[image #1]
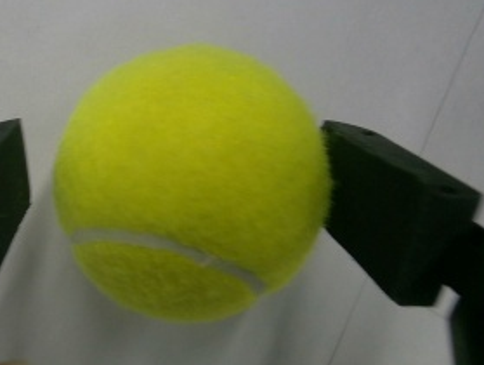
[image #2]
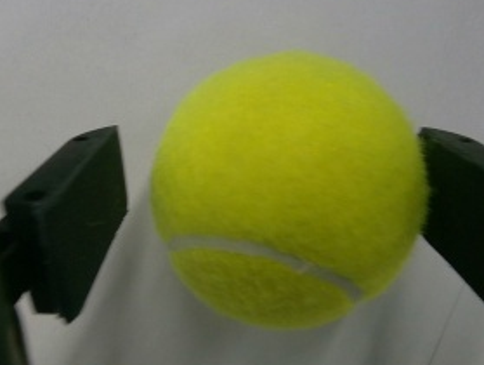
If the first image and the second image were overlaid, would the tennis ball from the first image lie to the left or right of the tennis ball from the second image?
Left
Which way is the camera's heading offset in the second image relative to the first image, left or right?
Left
